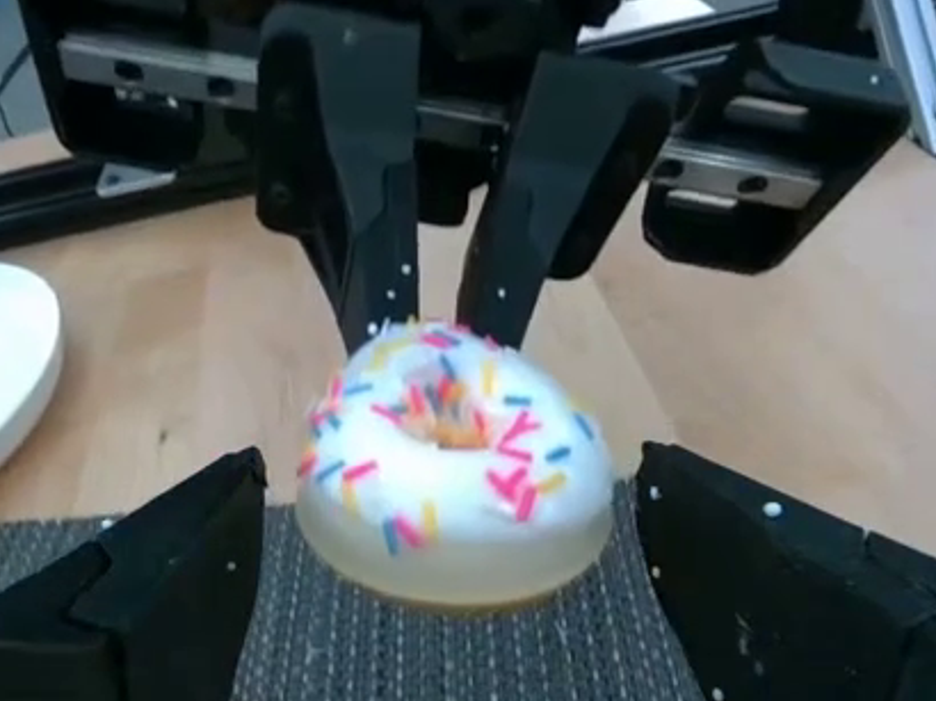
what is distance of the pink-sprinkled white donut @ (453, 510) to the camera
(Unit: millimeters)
Estimated at 88 mm.
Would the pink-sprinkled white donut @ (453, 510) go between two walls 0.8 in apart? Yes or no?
No.
